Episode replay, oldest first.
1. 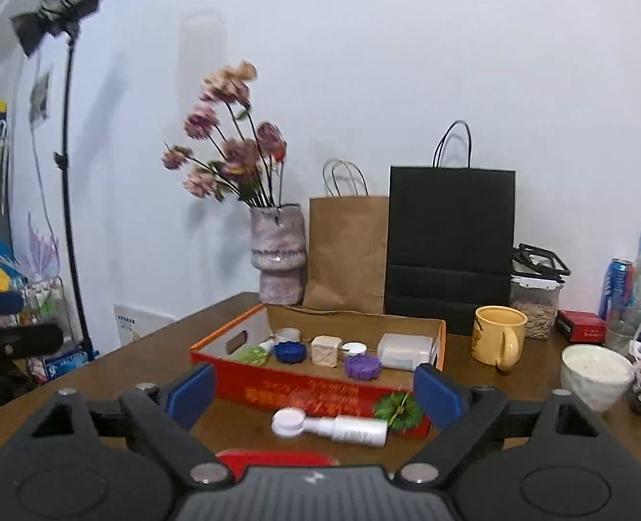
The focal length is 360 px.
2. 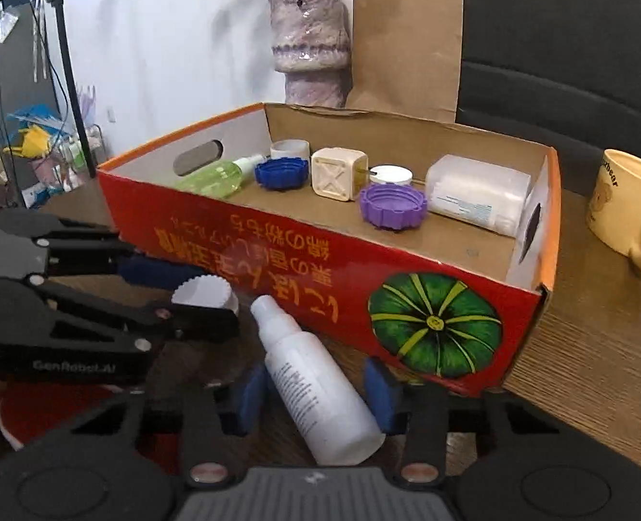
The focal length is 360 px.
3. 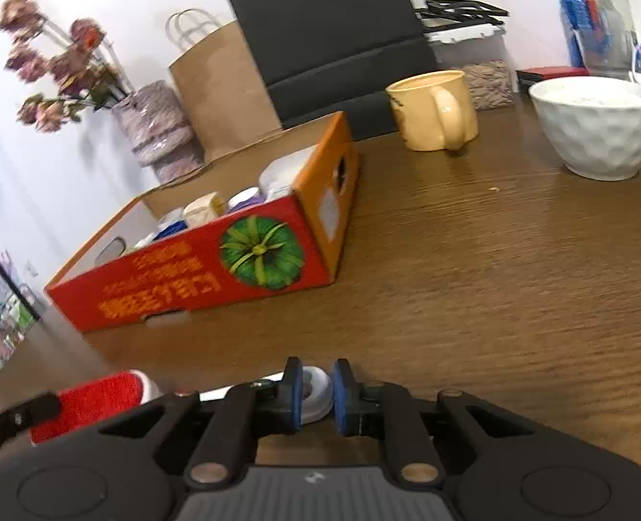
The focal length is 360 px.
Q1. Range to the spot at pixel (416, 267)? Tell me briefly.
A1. Depth: 22.5 cm.

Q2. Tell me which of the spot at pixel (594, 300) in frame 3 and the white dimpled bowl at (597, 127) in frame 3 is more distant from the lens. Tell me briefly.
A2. The white dimpled bowl at (597, 127) in frame 3 is further away.

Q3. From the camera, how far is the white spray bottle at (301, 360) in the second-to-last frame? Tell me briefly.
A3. The depth is 13.2 cm.

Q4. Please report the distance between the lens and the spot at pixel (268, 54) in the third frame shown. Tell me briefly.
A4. The spot at pixel (268, 54) in the third frame shown sits about 47.8 cm away.

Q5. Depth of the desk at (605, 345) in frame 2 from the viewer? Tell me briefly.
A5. Roughly 16.7 cm from the viewpoint.

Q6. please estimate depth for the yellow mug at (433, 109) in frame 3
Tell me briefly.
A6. The depth is 34.2 cm.

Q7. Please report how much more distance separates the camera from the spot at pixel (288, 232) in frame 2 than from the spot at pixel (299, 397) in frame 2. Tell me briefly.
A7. Roughly 4.0 cm.

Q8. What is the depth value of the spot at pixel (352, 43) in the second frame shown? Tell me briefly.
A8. I'd say 53.1 cm.

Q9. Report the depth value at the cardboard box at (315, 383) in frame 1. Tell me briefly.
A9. The cardboard box at (315, 383) in frame 1 sits about 40.2 cm away.

